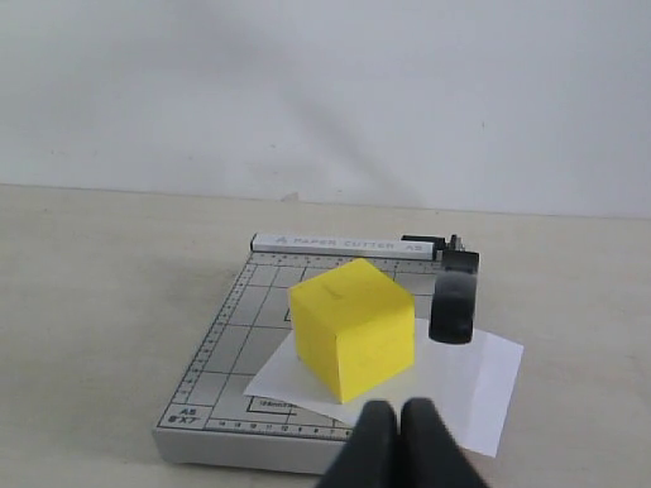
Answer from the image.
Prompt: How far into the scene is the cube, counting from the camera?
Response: 15.4 in.

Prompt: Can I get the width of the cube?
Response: 3.7 in.

